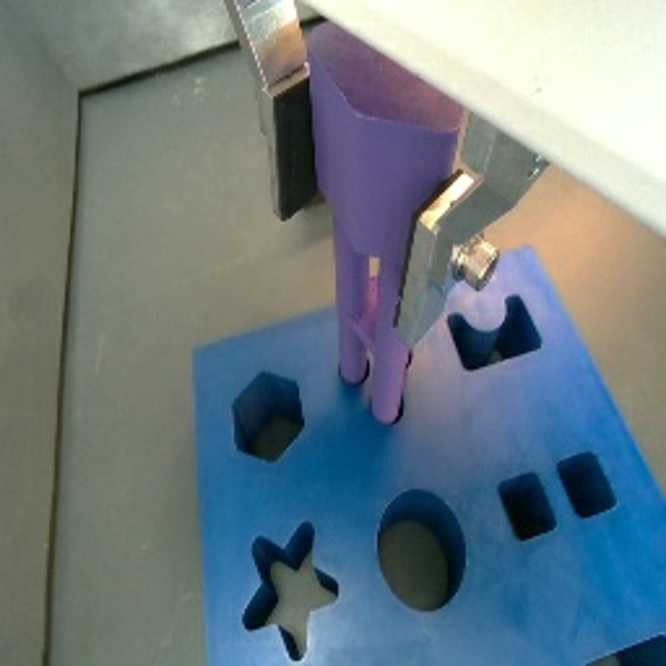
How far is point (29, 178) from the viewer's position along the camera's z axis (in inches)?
14.24

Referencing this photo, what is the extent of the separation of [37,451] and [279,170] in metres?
0.239

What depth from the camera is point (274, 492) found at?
0.706 feet

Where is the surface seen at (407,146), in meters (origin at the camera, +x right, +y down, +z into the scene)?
(0.024, -0.042, 0.120)

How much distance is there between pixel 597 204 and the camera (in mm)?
349

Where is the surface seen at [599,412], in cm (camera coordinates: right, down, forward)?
(15.0, 3.1, 22.0)

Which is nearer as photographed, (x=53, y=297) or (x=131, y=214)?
(x=53, y=297)

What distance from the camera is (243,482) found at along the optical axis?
21.9 centimetres

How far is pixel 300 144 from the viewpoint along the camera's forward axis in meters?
0.150

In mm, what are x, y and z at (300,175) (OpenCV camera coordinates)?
(-9, -46, 157)

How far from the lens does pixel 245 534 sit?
207mm

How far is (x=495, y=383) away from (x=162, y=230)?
0.978 ft

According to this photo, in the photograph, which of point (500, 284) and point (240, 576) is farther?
point (500, 284)

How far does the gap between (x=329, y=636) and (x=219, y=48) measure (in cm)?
48.2

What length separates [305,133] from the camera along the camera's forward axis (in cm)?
14.9

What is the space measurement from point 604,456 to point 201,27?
1.651 ft

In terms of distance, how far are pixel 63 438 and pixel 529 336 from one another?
32.4cm

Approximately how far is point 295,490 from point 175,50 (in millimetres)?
432

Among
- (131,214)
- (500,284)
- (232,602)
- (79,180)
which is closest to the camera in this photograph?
(232,602)

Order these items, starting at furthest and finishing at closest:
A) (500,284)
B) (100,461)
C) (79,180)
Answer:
(79,180), (100,461), (500,284)

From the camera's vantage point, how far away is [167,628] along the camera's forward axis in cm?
23.7

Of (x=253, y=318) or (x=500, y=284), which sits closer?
(x=500, y=284)

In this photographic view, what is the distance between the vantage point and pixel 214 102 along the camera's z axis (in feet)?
1.472
